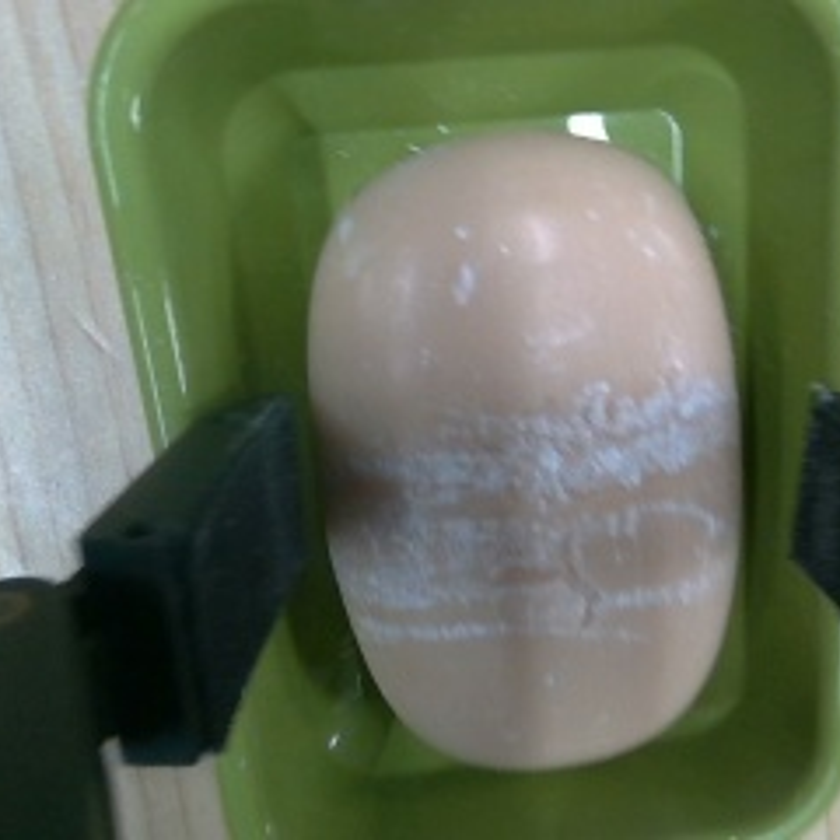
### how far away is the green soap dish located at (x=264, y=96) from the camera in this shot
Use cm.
10.5 cm

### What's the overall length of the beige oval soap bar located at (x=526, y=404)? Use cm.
7.7 cm

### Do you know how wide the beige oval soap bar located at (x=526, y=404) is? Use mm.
49 mm

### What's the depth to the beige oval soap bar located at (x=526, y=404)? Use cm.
8.3 cm

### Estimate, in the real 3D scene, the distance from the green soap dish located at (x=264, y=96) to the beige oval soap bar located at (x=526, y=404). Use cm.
6.0 cm

